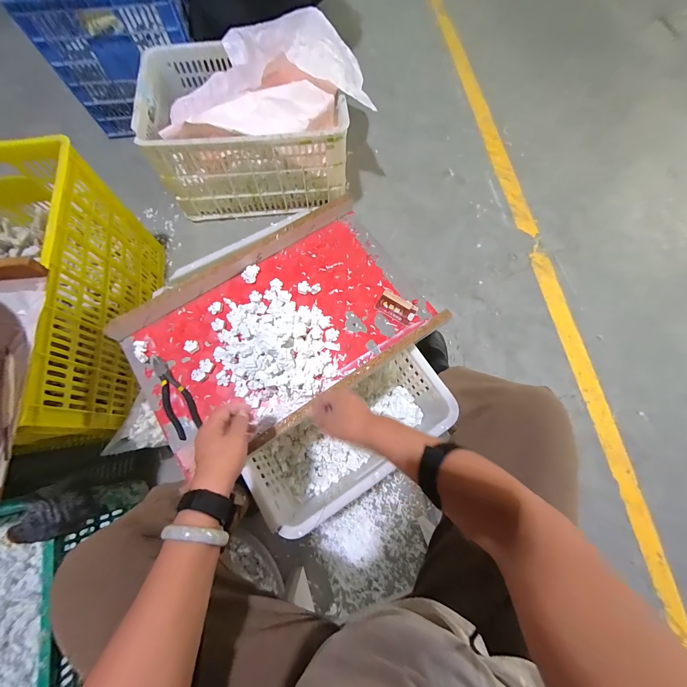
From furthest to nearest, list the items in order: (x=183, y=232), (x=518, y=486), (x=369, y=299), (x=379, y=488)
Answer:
(x=183, y=232) > (x=379, y=488) > (x=369, y=299) > (x=518, y=486)

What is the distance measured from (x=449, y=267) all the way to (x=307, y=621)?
100.4 centimetres

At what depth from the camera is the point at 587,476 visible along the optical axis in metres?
0.906

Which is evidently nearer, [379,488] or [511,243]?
[379,488]

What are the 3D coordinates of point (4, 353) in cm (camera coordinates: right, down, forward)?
(-57.8, 1.8, 51.4)

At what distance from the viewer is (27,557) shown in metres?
0.719

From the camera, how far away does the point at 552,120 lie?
1271 mm

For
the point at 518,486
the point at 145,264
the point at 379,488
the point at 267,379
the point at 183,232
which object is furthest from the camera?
the point at 183,232

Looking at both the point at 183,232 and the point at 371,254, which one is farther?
the point at 183,232

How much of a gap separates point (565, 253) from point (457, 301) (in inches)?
18.53

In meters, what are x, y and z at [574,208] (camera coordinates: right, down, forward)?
(0.898, -0.527, 1.172)

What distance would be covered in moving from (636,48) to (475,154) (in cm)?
107.8

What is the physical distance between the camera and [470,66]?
1325mm

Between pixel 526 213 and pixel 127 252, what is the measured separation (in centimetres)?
135.6

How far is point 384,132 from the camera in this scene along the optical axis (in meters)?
1.222

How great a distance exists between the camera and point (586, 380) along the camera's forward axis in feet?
3.083

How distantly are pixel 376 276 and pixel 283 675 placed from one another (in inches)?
25.79

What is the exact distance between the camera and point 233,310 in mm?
642

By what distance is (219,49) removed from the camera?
37.11 inches

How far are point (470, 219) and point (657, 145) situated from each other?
0.891 metres

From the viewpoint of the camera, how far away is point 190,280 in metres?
0.628

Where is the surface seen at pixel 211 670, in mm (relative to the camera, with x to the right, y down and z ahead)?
(-154, 379, 350)

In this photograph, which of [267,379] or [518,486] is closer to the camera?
[518,486]
